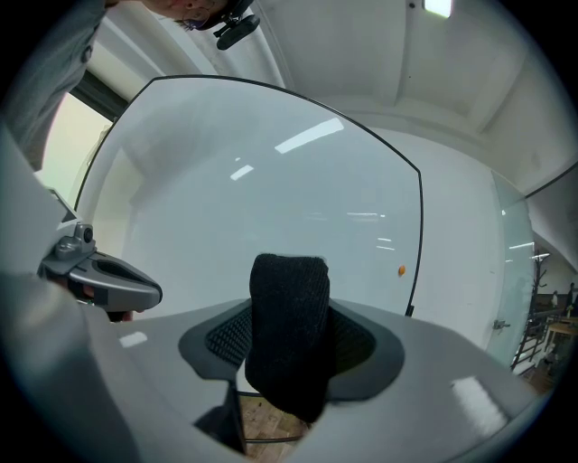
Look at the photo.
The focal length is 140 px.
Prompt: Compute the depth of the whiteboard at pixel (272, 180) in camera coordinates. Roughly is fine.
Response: I'd say 30 cm.

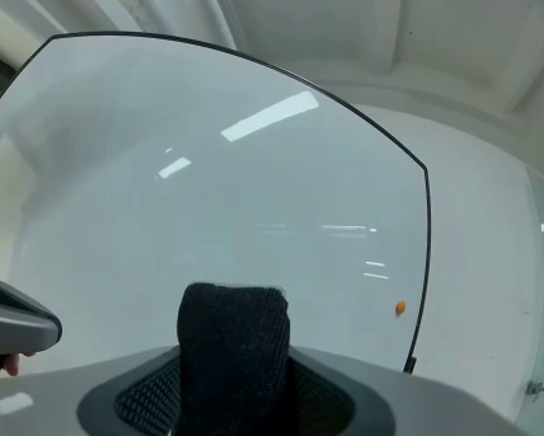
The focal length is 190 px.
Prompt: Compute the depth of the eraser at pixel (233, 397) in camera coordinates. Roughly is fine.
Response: I'd say 7 cm.

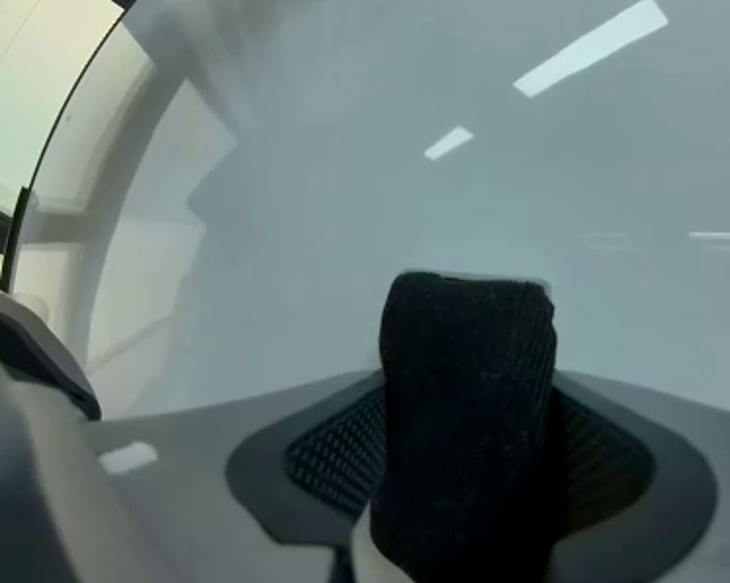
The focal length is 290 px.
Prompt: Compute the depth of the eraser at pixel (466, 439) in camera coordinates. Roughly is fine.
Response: I'd say 9 cm.

